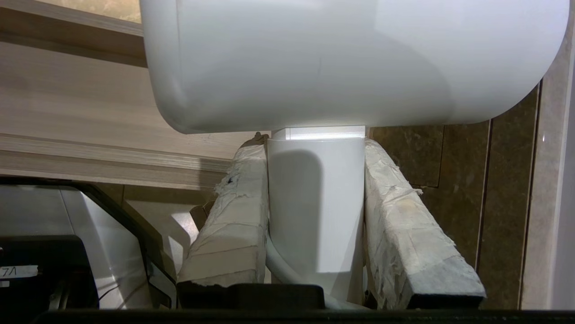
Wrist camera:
Is there a small white paper label in this image? Reply YES or NO. YES.
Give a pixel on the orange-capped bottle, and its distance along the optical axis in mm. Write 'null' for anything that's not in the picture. null
Determine whether pixel (441,182) is positioned farther from the camera than pixel (146,302). Reply YES or NO. NO.
From pixel (504,299), how far is pixel (504,283)? Reply in plain English. Taking depth into account, pixel (504,299) and pixel (504,283) are 19 mm apart.
